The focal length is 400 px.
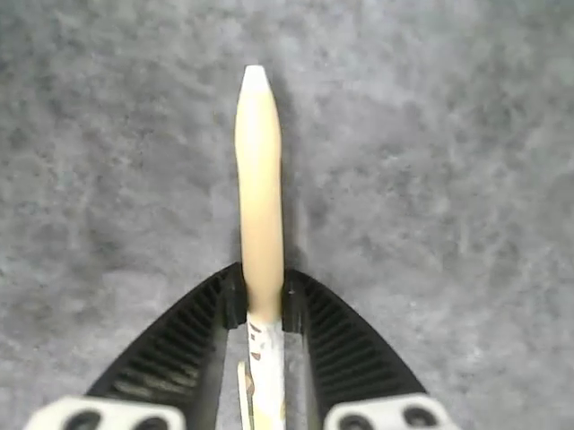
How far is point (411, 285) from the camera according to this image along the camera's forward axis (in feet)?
0.393

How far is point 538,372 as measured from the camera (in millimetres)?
133

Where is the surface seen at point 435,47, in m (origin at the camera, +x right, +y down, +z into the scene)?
(0.033, -0.040, 0.096)

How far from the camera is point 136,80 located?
98 mm

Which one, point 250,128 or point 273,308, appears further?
point 273,308

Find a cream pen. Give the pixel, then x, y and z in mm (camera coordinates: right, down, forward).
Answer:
[258,180], at (-9, -9, 100)

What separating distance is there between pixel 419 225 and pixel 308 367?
1.94 inches

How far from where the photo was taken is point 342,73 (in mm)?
98

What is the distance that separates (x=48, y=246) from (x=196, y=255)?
42 mm

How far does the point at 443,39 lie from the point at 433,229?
0.160 ft

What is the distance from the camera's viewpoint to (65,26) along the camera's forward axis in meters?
0.093

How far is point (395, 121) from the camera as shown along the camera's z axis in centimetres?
10.2

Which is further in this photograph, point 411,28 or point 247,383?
point 247,383

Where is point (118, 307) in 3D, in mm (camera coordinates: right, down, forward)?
(-53, 28, 123)

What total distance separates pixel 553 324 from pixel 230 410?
4.35 inches

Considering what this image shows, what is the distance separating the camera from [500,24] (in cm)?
9.4

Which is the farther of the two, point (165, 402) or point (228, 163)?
point (228, 163)

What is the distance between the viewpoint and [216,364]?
9.7 centimetres
